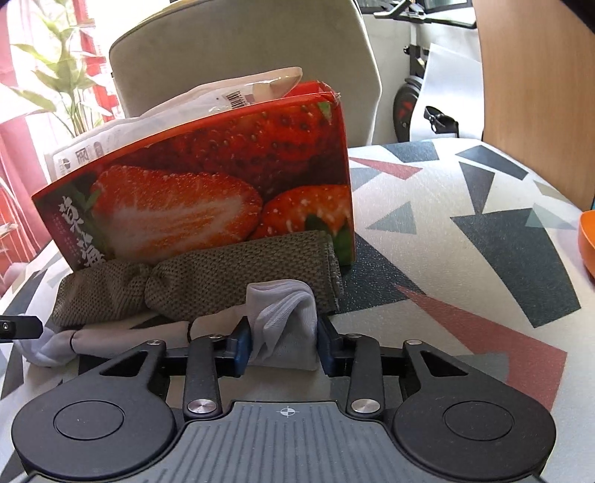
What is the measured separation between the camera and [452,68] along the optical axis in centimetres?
81.9

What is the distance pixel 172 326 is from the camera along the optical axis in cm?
16.8

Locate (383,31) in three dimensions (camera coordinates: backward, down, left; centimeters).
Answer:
(-116.7, -137.7, -59.8)

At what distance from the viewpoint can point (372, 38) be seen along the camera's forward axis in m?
1.20

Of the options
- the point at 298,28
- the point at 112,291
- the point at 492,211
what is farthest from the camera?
the point at 298,28

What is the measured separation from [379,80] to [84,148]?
0.48 metres

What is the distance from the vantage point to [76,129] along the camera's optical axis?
1.791ft

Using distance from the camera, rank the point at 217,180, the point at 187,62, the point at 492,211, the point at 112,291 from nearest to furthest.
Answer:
the point at 217,180
the point at 112,291
the point at 492,211
the point at 187,62

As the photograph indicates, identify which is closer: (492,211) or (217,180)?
(217,180)

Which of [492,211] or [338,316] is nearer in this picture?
[338,316]

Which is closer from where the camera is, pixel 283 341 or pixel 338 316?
pixel 283 341

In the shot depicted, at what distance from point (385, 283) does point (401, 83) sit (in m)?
1.73

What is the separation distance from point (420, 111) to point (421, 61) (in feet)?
1.13

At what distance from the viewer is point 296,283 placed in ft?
0.43

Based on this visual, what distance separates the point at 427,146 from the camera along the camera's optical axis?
1.344 feet

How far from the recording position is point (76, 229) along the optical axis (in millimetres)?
216

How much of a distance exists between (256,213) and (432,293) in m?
0.14

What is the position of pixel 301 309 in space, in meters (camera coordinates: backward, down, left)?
(-0.127, 0.023, -0.008)

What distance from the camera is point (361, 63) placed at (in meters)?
0.36

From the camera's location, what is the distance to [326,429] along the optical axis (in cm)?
5.0

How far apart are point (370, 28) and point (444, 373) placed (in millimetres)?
1854

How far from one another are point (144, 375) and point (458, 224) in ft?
0.89

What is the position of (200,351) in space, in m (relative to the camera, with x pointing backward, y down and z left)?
(-0.085, 0.030, 0.027)
